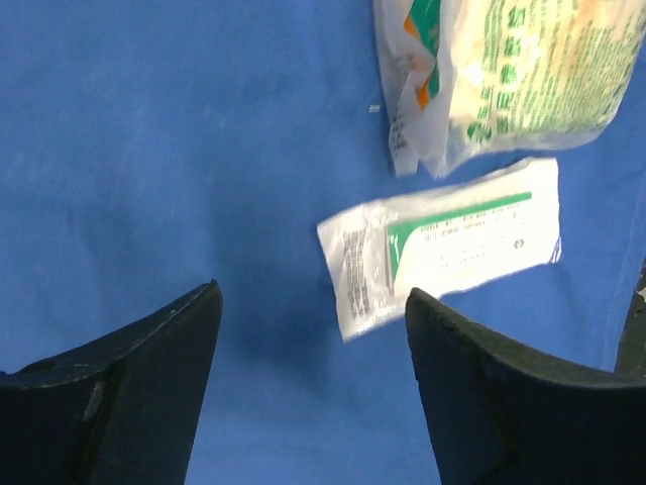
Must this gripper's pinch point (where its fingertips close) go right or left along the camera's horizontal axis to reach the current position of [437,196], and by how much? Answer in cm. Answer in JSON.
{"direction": "right", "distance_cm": 5.7}

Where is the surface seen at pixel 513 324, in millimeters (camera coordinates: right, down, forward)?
(111, 45, 222)

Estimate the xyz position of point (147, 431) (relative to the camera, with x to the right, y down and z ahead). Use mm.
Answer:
(-38, 42, 88)

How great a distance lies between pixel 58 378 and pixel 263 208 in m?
0.107

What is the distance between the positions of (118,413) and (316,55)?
13.5cm

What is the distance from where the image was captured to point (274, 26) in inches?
5.65

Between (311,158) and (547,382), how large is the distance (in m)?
0.122

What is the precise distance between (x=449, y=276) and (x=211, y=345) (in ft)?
0.387

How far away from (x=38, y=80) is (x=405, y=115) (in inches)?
4.96

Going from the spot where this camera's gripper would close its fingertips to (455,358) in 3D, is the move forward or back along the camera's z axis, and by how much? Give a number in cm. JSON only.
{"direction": "back", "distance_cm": 5.4}

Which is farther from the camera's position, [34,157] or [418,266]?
[418,266]

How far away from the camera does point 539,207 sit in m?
0.200

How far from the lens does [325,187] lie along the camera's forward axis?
0.547ft

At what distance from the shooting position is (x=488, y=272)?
0.659 feet

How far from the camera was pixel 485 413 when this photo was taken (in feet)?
0.258

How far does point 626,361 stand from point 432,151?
25.4 centimetres

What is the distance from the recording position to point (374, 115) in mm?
164

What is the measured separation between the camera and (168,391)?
0.100m

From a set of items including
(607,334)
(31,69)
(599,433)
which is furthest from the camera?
(607,334)

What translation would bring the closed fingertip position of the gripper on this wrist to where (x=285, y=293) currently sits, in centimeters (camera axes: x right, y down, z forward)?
(-1.2, 0.3, 2.6)

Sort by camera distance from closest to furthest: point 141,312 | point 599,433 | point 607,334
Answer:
point 599,433
point 141,312
point 607,334

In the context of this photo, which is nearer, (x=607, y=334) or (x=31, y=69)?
(x=31, y=69)

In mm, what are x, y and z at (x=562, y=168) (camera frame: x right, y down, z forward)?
(127, -40, 202)

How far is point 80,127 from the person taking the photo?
13.5 cm

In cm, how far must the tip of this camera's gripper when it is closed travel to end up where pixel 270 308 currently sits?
3.4

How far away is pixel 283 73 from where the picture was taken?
14.9 centimetres
